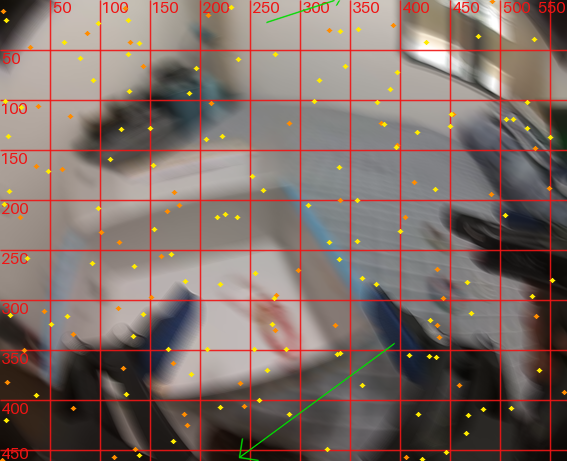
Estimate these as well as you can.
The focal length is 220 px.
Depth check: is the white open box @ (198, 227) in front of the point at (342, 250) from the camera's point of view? yes
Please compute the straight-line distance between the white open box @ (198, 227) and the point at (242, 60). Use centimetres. They're about 125 cm apart.
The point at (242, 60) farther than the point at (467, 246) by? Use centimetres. It's 62 cm farther away.
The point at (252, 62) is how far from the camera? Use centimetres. Somewhere near 100 cm.
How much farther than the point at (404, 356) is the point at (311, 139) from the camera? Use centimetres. It's 76 cm farther away.
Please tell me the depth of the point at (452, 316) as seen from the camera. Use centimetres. 26 cm.
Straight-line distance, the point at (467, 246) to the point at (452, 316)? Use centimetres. Straight line: 22 cm.
